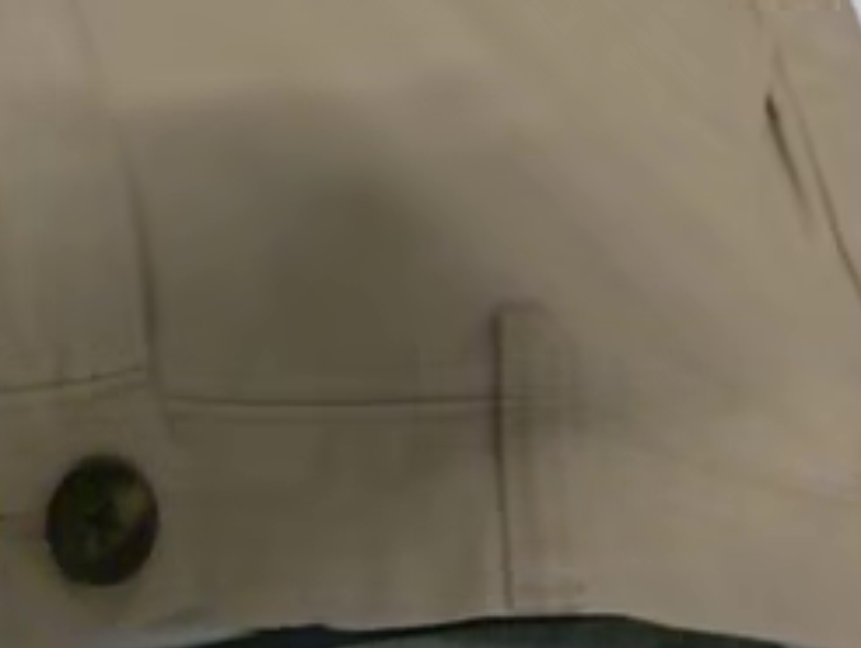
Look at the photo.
the button width (real): 18 mm
